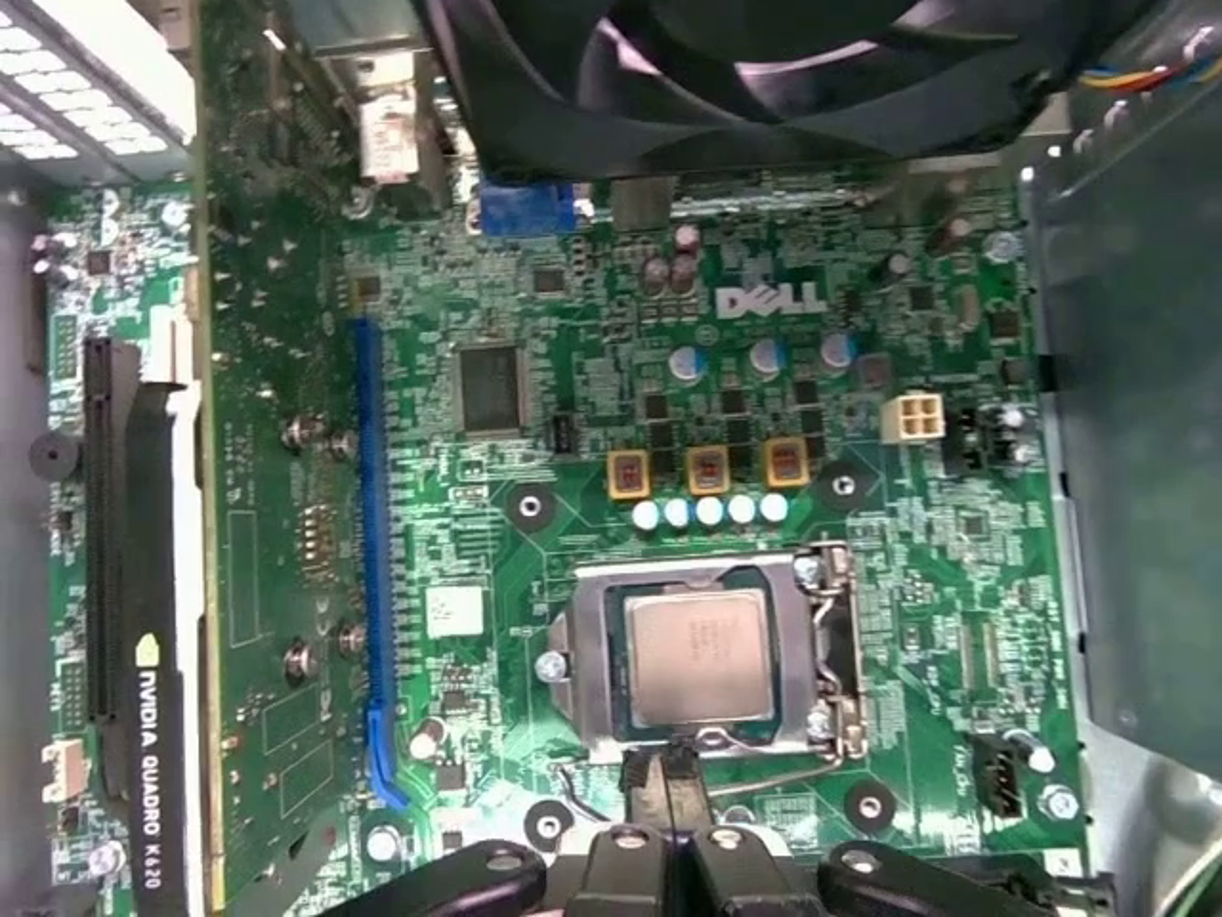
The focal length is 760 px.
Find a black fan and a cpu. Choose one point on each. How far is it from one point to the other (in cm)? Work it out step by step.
Black fan: pixel (764, 79), depth ≈ 12.1 cm
Cpu: pixel (697, 654), depth ≈ 17.3 cm
Offset in the image plane ≈ 10.5 cm
Depth offset = 17.3 − 12.1 = 5.2 cm
Straight-line distance = √(offset in the image plane² + depth offset²) = √(10.5² + 5.2²) = 11.7 cm
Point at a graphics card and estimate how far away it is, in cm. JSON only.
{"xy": [146, 631], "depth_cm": 11.2}
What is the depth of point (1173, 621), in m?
0.155
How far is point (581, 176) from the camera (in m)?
0.131
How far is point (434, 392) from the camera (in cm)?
18.5
